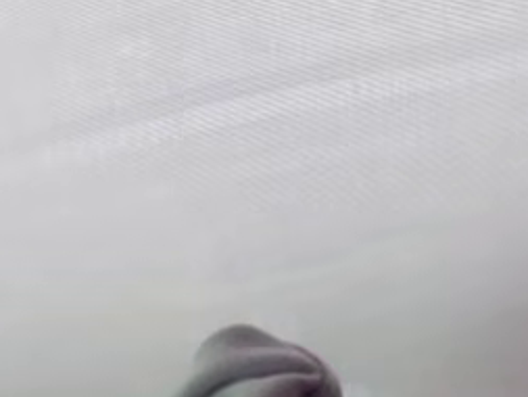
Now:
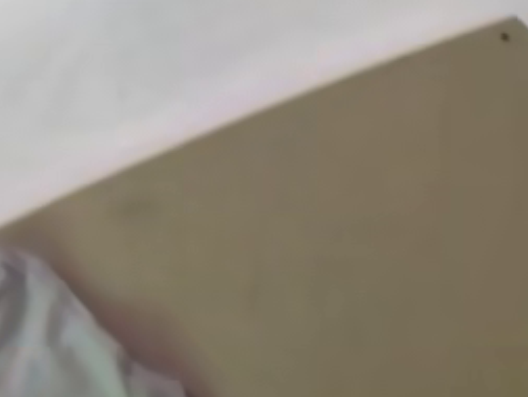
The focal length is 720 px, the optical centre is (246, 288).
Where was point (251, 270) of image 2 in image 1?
out of view
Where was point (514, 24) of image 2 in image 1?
out of view
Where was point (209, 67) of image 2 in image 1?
out of view
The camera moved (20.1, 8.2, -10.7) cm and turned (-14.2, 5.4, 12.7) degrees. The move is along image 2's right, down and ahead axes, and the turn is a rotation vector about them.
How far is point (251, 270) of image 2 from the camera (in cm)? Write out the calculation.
Match in image 1: out of view, so can't triangulate
Estimated depth: about 42.9 cm
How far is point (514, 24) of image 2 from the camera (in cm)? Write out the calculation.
Match in image 1: out of view, so can't triangulate
Estimated depth: about 48.0 cm
